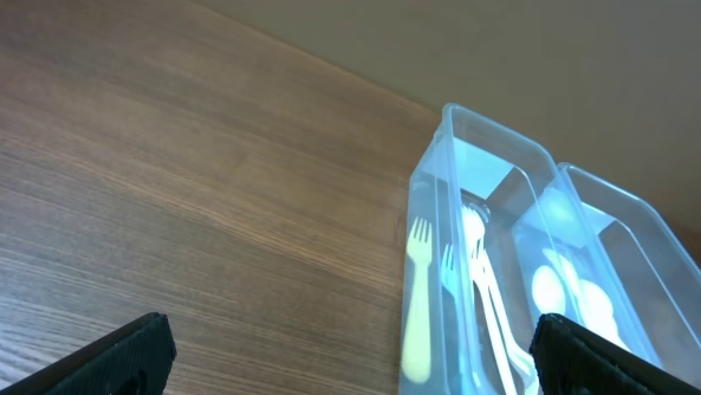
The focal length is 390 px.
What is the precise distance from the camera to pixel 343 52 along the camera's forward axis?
1.917 ft

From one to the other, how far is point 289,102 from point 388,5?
0.683ft

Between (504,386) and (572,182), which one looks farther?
(572,182)

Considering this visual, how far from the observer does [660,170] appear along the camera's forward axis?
63.7cm

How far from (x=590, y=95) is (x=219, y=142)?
0.540m

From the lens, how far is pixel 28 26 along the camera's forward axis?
0.383m

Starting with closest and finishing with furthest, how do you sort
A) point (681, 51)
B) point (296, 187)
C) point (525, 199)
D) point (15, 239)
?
point (15, 239)
point (296, 187)
point (525, 199)
point (681, 51)

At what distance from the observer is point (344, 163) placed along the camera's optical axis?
426 mm

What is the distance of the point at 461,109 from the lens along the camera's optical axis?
40.0 centimetres

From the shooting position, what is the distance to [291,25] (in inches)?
22.34

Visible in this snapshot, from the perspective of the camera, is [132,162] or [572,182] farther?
[572,182]

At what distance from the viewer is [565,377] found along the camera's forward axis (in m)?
0.081

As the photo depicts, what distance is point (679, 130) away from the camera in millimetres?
587

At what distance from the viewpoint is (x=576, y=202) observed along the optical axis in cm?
36.1

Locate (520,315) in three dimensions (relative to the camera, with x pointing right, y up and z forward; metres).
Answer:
(0.163, -0.112, 0.363)

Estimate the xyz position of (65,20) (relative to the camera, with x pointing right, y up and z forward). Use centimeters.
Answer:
(-30.6, 19.0, 41.2)

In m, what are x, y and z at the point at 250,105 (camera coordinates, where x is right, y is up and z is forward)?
(-0.113, 0.103, 0.433)

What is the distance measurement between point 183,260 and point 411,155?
315 mm

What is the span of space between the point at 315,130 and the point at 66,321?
0.980ft

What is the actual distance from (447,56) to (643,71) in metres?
0.280

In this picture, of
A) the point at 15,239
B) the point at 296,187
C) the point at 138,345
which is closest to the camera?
the point at 138,345

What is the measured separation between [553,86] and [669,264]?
304mm

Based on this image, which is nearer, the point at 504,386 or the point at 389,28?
the point at 504,386
